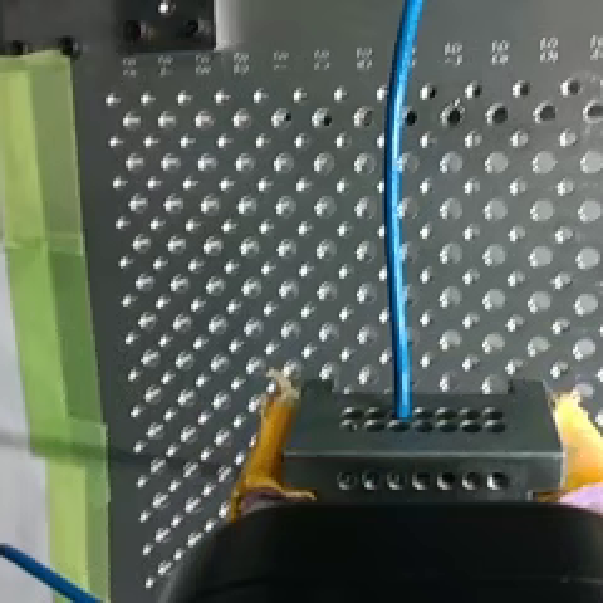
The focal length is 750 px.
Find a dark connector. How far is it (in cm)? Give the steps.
Pixel: (420, 458)
Edge pixels: (287, 440), (559, 440)
Span in pixels = 559 - 287 = 272 px
True span ≈ 4.3 cm
Depth = focal length · true span / span in pixels = 750 · 4.3 / 272 = 11.9 cm
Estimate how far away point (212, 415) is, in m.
0.390
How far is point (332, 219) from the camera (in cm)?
35.0
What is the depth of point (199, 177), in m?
0.366
